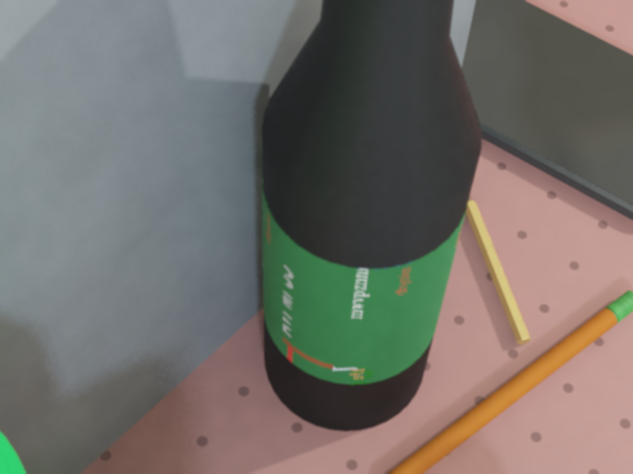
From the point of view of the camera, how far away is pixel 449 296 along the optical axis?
0.453m

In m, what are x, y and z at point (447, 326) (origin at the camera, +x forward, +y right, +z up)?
(0.446, 0.050, -0.034)

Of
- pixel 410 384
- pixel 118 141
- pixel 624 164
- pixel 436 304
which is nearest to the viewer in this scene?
pixel 118 141

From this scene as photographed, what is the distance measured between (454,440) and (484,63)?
0.569 ft

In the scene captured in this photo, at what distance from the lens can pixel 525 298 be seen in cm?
45.4

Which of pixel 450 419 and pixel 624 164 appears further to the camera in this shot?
pixel 624 164

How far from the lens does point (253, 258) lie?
411mm

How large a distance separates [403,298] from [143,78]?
10.4cm

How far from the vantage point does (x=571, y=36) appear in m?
0.515

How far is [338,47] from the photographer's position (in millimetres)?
276

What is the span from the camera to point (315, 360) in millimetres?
380

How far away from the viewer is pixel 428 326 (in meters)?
0.378

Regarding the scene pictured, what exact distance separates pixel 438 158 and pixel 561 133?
0.202m

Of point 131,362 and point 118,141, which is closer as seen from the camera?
point 118,141

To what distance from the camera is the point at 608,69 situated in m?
0.506

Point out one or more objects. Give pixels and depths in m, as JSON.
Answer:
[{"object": "phone", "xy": [588, 111], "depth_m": 0.493}]

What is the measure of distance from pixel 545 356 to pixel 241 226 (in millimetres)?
127

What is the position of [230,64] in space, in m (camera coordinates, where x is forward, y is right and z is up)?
(0.316, -0.023, 0.046)
